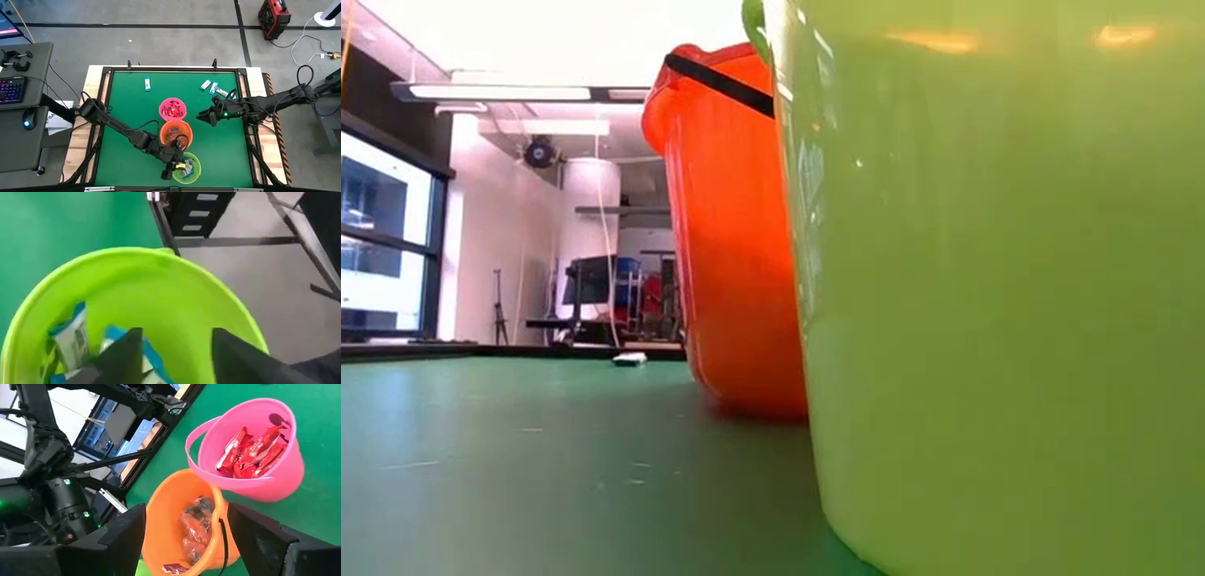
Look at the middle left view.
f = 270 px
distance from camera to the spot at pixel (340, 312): 66.2 inches.
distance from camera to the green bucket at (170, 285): 8.1 inches.
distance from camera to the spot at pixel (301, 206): 84.7 inches.
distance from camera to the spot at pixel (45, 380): 6.9 inches.
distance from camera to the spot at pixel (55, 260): 11.5 inches.
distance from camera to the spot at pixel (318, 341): 58.7 inches.
